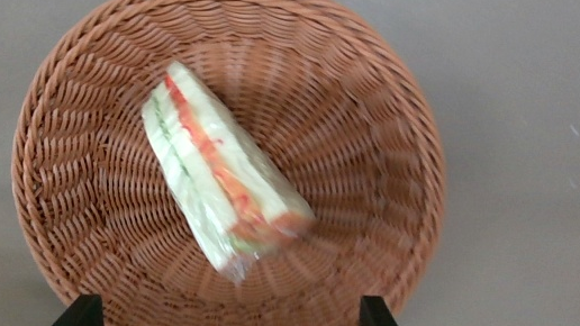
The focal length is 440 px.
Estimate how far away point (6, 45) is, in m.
0.323
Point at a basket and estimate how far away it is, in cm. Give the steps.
Location: (83, 100)
Endpoints: (12, 151), (443, 199)
Size in the image = sqrt((443 - 12)**2 + (199 - 151)**2) = 434 px
Real size ~ 28.9 cm
Depth = focal length * real size / size in the image = 440 * 28.9 / 434 = 29.3 cm
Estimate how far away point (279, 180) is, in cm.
26.9
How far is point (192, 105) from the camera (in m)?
0.272
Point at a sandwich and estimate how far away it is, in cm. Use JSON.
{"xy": [223, 173], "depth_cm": 23.9}
